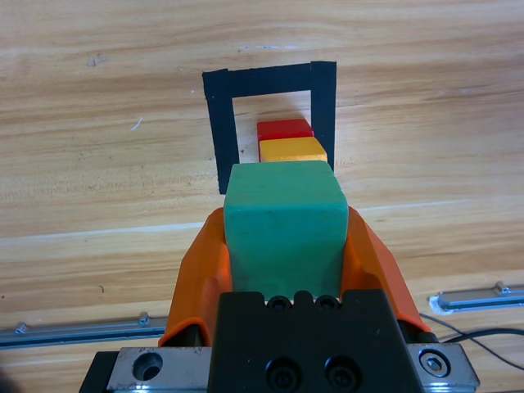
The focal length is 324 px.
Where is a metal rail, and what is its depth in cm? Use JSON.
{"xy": [474, 300], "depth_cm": 34.0}
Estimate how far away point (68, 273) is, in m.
0.323
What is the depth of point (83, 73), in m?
0.242
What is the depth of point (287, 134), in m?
0.228
